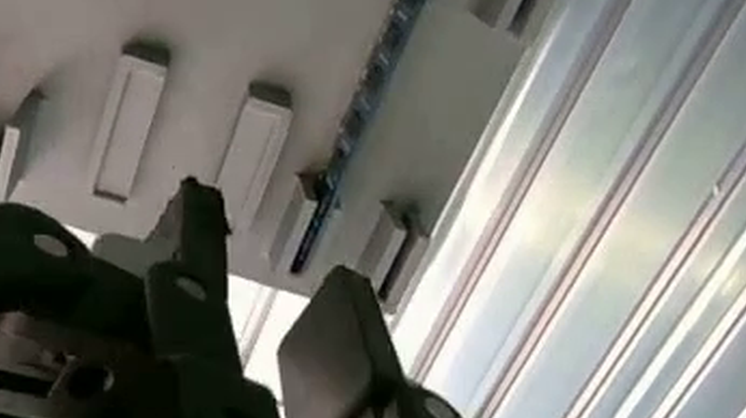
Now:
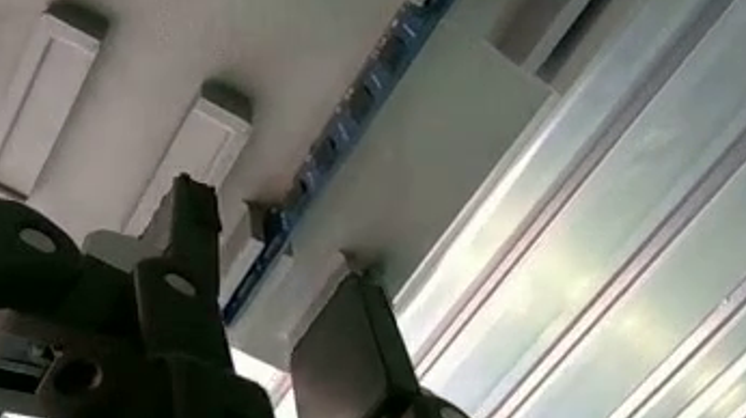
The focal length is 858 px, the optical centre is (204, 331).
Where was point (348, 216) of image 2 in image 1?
[381, 171]
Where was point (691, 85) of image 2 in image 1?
[644, 16]
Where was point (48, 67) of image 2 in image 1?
[129, 96]
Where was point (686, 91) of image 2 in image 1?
[641, 22]
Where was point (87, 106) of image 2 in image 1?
[162, 120]
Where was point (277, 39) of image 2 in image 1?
[301, 42]
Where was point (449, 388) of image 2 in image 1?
[492, 303]
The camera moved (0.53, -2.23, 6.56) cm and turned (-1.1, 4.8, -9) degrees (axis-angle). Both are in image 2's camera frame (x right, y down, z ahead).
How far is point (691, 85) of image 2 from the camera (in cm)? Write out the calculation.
Same point in image 1: (644, 16)
Lens distortion: small
Corrected for the turn = (644, 16) rotated by (1.1, -4.8, 9) degrees = (602, 75)
Shift in x = 602 - 691 = -89 px
Pixels from centre = 602 - 204 = 398 px
Depth = (focal length * move right - pixels from centre * move ahead) / shift = (858 * 0.53 - 398 * 6.56) / (-89) = (454.74 - 2610.88) / (-89) = -2156.14 / (-89) = 24.2 cm
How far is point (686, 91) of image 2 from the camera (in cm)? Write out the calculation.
Same point in image 1: (641, 22)
Lens distortion: small
Corrected for the turn = (641, 22) rotated by (1.1, -4.8, 9) degrees = (599, 81)
Shift in x = 599 - 686 = -87 px
Pixels from centre = 599 - 204 = 395 px
Depth = (focal length * move right - pixels from centre * move ahead) / shift = (858 * 0.53 - 395 * 6.56) / (-87) = (454.74 - 2591.2) / (-87) = -2136.46 / (-87) = 24.6 cm
